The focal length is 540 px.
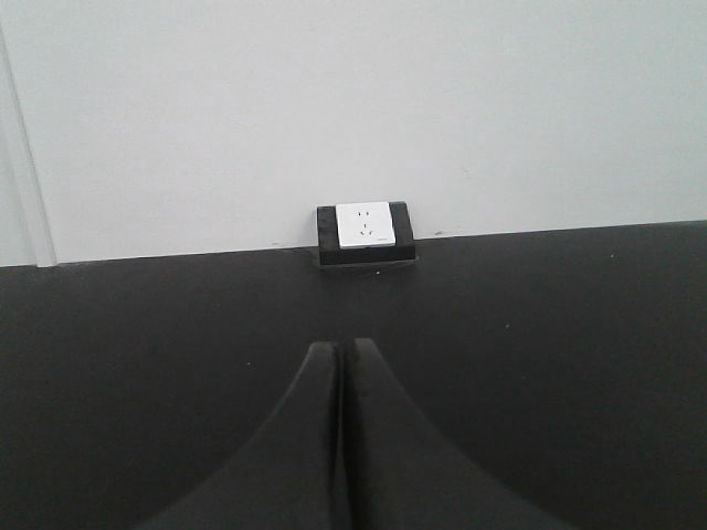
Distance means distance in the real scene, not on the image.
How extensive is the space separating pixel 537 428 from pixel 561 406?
0.042 metres

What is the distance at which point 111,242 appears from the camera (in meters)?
0.871

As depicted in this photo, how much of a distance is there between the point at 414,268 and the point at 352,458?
701 millimetres

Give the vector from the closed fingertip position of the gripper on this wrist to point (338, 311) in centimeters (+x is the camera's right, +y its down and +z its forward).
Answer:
(-0.5, 5.9, 55.6)

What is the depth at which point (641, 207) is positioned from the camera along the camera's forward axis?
0.920 m

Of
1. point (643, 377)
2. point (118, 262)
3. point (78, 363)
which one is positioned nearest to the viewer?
point (643, 377)

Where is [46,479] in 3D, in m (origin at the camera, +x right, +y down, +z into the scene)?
(-0.233, 0.189, 0.431)

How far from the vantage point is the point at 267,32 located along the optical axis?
0.775 metres

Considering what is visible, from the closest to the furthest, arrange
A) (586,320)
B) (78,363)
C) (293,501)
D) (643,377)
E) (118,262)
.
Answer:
(293,501), (643,377), (78,363), (586,320), (118,262)

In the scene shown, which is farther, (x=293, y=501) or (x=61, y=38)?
(x=61, y=38)

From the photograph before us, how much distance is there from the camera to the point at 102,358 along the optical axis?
599mm

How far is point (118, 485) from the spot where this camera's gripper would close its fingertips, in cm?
38.3

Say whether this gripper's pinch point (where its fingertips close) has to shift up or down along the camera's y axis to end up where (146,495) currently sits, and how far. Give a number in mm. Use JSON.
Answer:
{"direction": "down", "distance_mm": 162}

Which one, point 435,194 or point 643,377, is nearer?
point 643,377

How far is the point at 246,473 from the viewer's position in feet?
0.226

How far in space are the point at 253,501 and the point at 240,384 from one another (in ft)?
1.645

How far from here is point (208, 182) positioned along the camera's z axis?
850 mm

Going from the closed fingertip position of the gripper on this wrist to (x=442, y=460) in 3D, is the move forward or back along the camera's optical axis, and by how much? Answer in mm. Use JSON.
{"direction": "back", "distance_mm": 48}

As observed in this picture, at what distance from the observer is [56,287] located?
78.0 centimetres

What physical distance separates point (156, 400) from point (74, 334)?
0.640 ft

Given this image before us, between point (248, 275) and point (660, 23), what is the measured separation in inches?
28.07

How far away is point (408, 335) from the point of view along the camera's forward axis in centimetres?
61.7

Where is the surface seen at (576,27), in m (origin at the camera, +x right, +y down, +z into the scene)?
(0.342, -0.313, 0.805)

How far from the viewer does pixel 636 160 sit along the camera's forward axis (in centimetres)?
89.0

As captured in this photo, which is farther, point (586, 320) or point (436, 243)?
point (436, 243)

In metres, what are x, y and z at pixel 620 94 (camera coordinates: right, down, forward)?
(0.429, -0.226, 0.847)

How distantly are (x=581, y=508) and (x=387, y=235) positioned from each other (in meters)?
0.489
